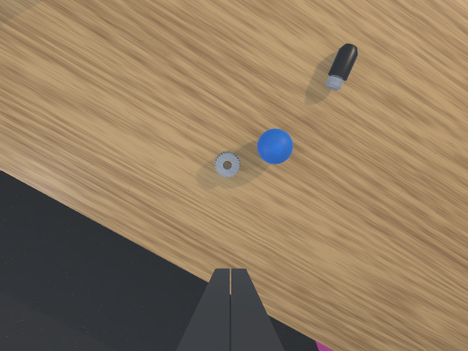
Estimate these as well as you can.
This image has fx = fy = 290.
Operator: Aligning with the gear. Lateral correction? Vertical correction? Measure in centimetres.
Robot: Jog 0.9cm to the left and 0.1cm up.
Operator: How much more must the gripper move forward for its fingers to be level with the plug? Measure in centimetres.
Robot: About 23.1cm along the axis.
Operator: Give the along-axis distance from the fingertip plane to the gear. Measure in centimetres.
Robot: Around 23.5cm to go.
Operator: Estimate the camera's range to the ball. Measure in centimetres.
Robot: It's about 32.9cm away.
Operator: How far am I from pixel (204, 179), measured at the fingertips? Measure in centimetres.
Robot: roughly 25.5cm
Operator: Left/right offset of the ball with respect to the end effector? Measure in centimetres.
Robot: About 5.0cm to the right.
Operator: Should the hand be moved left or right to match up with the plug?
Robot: Right.
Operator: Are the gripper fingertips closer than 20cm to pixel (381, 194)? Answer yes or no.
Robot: no
